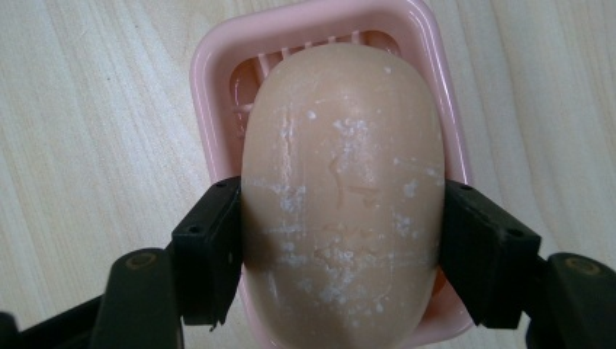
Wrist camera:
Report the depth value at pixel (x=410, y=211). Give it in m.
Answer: 0.071 metres
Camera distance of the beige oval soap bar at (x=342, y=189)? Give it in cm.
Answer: 6.9 centimetres
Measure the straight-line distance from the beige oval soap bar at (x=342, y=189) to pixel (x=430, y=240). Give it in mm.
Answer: 26 millimetres
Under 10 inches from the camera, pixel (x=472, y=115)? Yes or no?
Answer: Yes
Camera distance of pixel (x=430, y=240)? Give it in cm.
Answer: 7.6 centimetres
